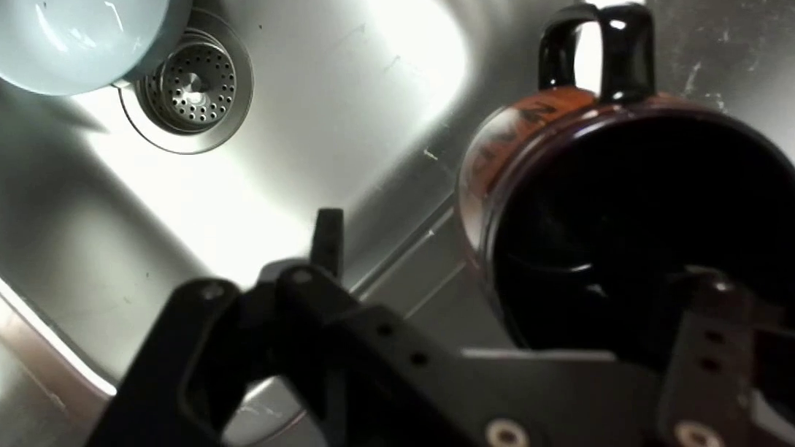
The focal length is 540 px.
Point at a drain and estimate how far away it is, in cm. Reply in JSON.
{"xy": [185, 106], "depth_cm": 42.8}
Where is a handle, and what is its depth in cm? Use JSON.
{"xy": [627, 28], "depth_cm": 14.6}
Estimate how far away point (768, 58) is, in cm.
22.7
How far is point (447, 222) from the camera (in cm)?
25.6
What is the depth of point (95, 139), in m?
0.45
